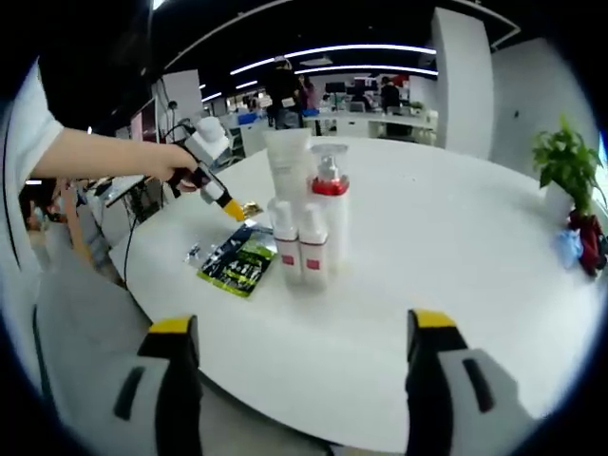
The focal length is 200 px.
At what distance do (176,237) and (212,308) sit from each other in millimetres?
242

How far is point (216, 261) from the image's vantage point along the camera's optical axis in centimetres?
31.1

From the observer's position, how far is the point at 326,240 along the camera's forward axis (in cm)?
20.8

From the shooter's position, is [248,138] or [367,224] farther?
[248,138]

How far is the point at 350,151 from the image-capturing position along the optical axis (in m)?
0.78

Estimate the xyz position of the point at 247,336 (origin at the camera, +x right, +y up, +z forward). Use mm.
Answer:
(-64, -129, 202)

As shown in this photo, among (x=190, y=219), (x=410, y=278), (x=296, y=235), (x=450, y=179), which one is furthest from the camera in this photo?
(x=450, y=179)

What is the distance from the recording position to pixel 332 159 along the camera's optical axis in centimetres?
19.5

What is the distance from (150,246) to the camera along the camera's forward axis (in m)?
0.38

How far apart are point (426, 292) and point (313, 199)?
0.630 feet

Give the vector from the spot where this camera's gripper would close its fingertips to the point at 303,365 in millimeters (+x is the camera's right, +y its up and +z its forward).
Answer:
(-10, -87, 42)

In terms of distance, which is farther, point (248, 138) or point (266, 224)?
point (248, 138)

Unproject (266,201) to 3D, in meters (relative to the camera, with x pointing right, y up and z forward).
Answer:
(-0.086, 0.060, 0.471)

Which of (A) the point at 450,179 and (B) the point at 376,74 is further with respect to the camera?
(B) the point at 376,74

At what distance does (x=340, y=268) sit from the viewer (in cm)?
27.3

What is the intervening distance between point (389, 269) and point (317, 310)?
118 millimetres

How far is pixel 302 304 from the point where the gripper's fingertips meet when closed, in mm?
115

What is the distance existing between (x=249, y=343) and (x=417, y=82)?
5.98 metres

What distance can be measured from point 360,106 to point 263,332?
419.9cm

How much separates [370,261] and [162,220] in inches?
21.31

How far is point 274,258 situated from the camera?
12.05 inches

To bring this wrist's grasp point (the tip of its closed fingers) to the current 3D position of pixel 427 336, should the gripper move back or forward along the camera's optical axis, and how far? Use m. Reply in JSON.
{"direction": "back", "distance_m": 0.060}

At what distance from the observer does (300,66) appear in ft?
13.77

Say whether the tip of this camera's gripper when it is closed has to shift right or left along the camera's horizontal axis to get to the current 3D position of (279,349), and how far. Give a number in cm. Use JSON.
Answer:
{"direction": "left", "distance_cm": 3.6}

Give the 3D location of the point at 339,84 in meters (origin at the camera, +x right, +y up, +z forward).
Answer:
(0.947, 3.617, 4.040)

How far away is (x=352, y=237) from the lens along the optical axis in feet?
1.07

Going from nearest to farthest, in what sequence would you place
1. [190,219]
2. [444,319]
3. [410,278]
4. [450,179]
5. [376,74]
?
[444,319]
[410,278]
[190,219]
[450,179]
[376,74]
